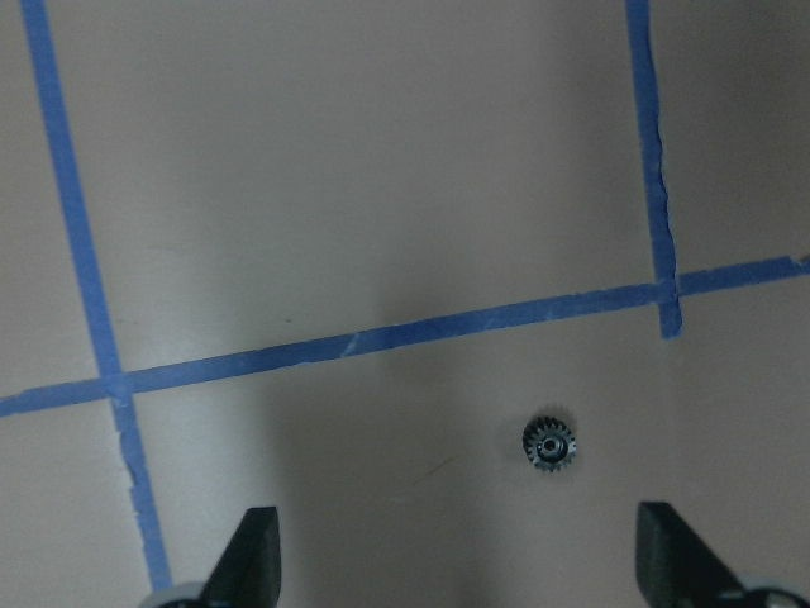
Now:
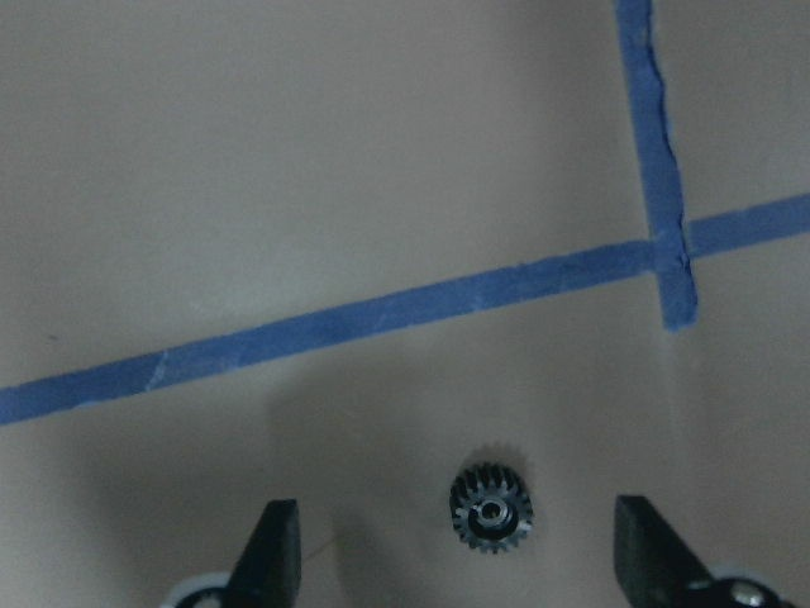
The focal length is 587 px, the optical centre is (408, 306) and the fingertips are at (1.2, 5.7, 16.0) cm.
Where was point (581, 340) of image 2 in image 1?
[611, 342]
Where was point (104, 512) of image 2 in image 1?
[306, 434]
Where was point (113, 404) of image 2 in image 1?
[319, 364]
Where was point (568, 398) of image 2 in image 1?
[601, 378]
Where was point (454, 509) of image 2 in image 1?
[527, 442]
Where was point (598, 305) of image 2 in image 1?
[622, 321]
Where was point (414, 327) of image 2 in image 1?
[509, 328]
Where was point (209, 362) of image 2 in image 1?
[382, 342]
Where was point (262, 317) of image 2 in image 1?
[417, 316]
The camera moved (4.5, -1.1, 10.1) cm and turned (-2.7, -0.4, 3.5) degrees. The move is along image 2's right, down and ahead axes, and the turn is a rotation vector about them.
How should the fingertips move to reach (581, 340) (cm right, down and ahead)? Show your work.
Match in image 1: (611, 342)
Lens distortion: small
With the camera's turn undone = (611, 342) rotated by (2.7, 0.4, -3.5) degrees = (616, 302)
Parallax in y = 302 - 340 = -38 px
Pixels from centre = 302 - 306 = -4 px
Depth = (focal length * move down - pixels from centre * move ahead) / parallax = (587 * (-1.1) - (-4) * 10.1) / (-38) = (-645.7 - (-40.4)) / (-38) = -605.3 / (-38) = 15.9 cm
Right of the camera = (x - centre x) * depth / focal length = (581 - 408) * 15.9 / 587 = 4.7 cm
Down from the camera = (y - centre y) * depth / focal length = (340 - 306) * 15.9 / 587 = 0.9 cm
Offset = (right, down, depth) - fingertips = (4.7, 0.9, 15.9) - (1.2, 5.7, 16.0) = (3.5, -4.8, -0.1) cm
Between the fingers? no
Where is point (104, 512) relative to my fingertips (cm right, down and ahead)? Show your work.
Match in image 1: (306, 434)
Lens distortion: small
With the camera's turn undone = (306, 434) rotated by (2.7, 0.4, -3.5) degrees = (318, 411)
Parallax in x = 318 - 104 = 214 px
Pixels from centre = 318 - 408 = -90 px
Depth = (focal length * move right - pixels from centre * move ahead) / parallax = (587 * 4.5 - (-90) * 10.1) / 214 = (2641.5 - (-909)) / 214 = 3550.5 / 214 = 16.6 cm
Right of the camera = (x - centre x) * depth / focal length = (104 - 408) * 16.6 / 587 = -8.6 cm
Down from the camera = (y - centre y) * depth / focal length = (512 - 306) * 16.6 / 587 = 5.8 cm
Offset = (right, down, depth) - fingertips = (-8.6, 5.8, 16.6) - (1.2, 5.7, 16.0) = (-9.8, 0.1, 0.6) cm
Between the fingers? no
